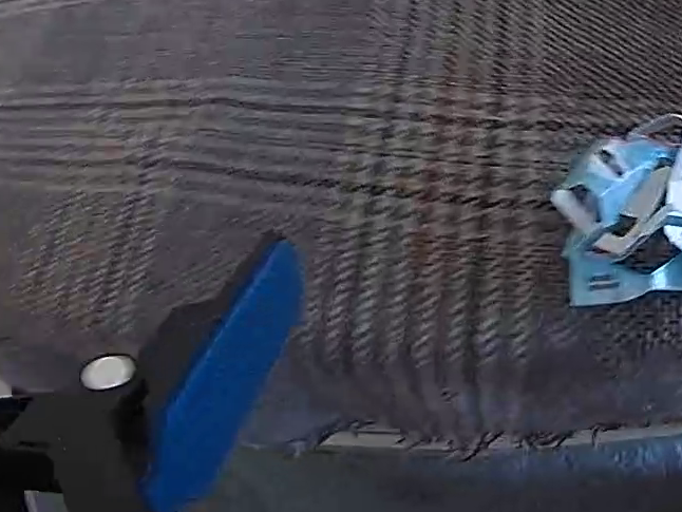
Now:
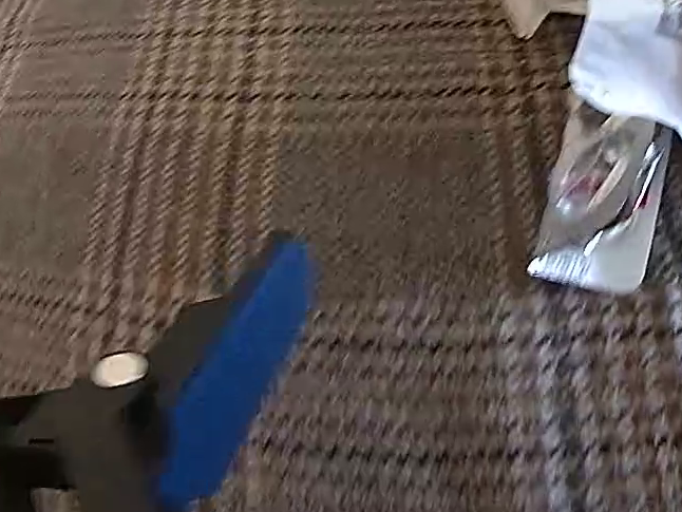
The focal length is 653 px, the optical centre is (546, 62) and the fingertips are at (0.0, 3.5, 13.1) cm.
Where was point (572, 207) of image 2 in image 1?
out of view
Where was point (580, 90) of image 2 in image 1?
out of view
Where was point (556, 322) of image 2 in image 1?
out of view
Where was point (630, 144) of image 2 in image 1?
out of view
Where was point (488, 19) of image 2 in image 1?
out of view
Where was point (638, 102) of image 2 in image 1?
out of view
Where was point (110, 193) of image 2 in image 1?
[387, 27]
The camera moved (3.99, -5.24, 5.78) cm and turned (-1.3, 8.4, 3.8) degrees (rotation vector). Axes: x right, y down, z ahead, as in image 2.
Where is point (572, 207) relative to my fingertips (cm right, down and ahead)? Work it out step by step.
In image 1: out of view, so can't triangulate
Depth: about 15.2 cm
Right of the camera = (x - centre x) * depth / focal length = (572 - 546) * 15.2 / 653 = 0.6 cm
Down from the camera = (y - centre y) * depth / focal length = (207 - 62) * 15.2 / 653 = 3.4 cm
From the fingertips = (right, down, depth) - fingertips = (0.6, 3.4, 15.2) - (0.0, 3.5, 13.1) = (0.6, -0.1, 2.1) cm
Would closing now pinch that exact spot? no
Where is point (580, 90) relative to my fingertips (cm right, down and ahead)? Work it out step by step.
In image 1: out of view, so can't triangulate
Depth: about 13.1 cm
Right of the camera = (x - centre x) * depth / focal length = (580 - 546) * 13.1 / 653 = 0.7 cm
Down from the camera = (y - centre y) * depth / focal length = (90 - 62) * 13.1 / 653 = 0.6 cm
From the fingertips = (right, down, depth) - fingertips = (0.7, 0.6, 13.1) - (0.0, 3.5, 13.1) = (0.7, -2.9, 0.0) cm
Would closing now pinch that exact spot? no
